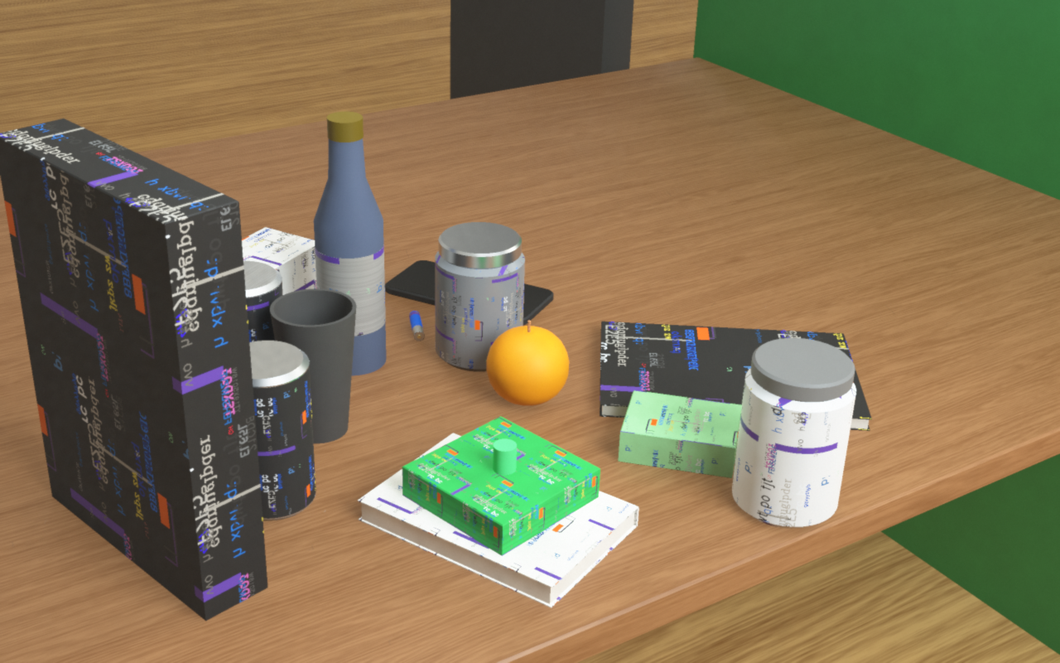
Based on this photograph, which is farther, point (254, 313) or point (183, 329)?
point (254, 313)

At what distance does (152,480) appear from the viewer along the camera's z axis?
894 millimetres

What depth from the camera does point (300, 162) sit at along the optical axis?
1.68 metres

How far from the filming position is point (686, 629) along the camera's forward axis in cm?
183.2

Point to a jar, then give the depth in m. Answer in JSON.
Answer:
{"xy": [476, 291], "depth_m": 1.177}

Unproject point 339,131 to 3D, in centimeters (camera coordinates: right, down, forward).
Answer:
(-15.7, -16.6, 111.8)

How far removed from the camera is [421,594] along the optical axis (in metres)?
0.94

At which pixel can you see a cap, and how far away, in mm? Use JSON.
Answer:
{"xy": [504, 457], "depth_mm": 985}

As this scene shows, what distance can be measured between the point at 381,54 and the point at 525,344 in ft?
10.63

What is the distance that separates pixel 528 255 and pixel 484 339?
268 millimetres

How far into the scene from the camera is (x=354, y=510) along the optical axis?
1025 mm

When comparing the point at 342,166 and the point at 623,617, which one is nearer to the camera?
the point at 623,617

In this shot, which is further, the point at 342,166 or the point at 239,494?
the point at 342,166

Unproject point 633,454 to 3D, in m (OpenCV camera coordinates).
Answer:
(0.084, 0.099, 1.089)

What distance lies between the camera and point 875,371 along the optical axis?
1.24 m

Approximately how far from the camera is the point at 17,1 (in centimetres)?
466.0

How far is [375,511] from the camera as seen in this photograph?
100.2cm

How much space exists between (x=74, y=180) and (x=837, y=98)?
1316 millimetres

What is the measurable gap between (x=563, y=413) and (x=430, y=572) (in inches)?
9.67
